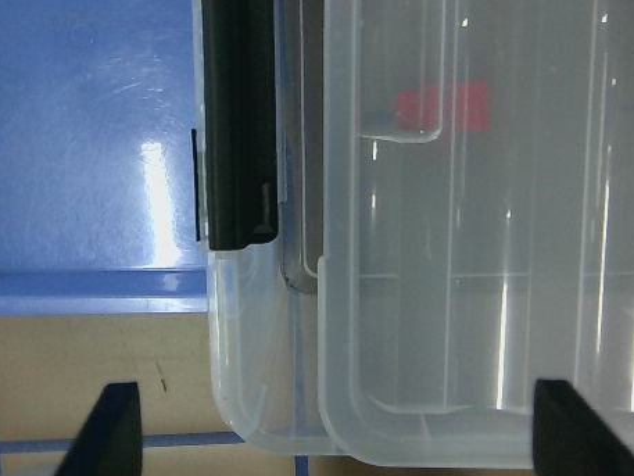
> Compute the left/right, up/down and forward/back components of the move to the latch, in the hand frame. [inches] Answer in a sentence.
Expressed in the hand's own frame, the displacement to the latch is 1.4 in to the left, 3.7 in up and 5.4 in forward.
